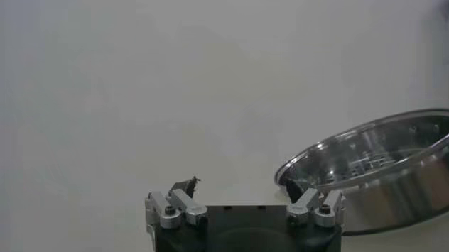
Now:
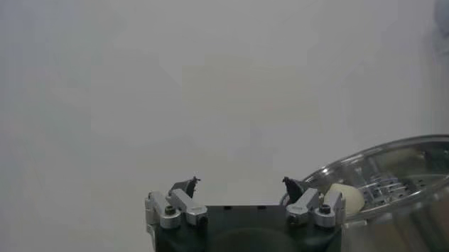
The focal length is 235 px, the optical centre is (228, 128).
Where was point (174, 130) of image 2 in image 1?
[171, 106]
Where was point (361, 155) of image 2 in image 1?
[355, 131]
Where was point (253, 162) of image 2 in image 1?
[250, 138]
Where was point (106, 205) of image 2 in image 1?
[106, 180]
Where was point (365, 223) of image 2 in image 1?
[357, 188]
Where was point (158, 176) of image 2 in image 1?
[156, 152]
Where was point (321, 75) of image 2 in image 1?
[319, 53]
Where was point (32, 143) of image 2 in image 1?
[29, 118]
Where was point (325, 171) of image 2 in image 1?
[320, 146]
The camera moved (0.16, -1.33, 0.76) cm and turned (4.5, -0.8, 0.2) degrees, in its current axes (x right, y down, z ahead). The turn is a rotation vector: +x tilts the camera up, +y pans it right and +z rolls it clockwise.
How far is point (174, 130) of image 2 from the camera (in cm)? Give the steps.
Match in image 1: (171, 106)
Lens distortion: small
Without the rotation = (171, 106) rotated by (-4.5, 0.8, -0.2) degrees = (175, 125)
Disparity in y = 125 - 130 = -5 px, too small to triangulate
Depth by eye ≈ 65.5 cm
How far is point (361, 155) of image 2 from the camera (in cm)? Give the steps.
Match in image 1: (355, 131)
Lens distortion: small
Without the rotation = (355, 131) rotated by (-4.5, 0.8, -0.2) degrees = (360, 149)
Disparity in y = 149 - 155 = -6 px, too small to triangulate
Depth by eye ≈ 48.0 cm
